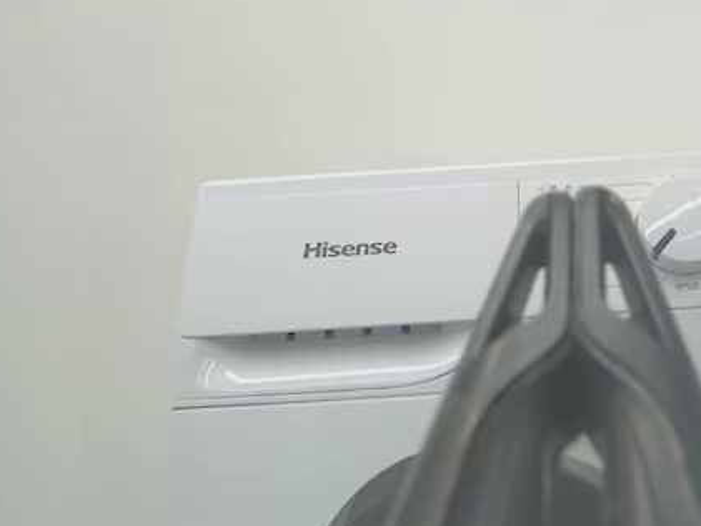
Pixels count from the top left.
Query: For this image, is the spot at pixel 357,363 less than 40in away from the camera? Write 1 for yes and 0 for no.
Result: 1
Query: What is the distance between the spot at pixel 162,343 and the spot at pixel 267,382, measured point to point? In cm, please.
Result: ~67.3cm
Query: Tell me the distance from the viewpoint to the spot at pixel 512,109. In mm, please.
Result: ~1062mm
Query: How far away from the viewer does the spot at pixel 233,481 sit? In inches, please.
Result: ~19.8in
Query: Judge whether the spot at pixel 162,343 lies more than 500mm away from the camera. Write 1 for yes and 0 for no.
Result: 1
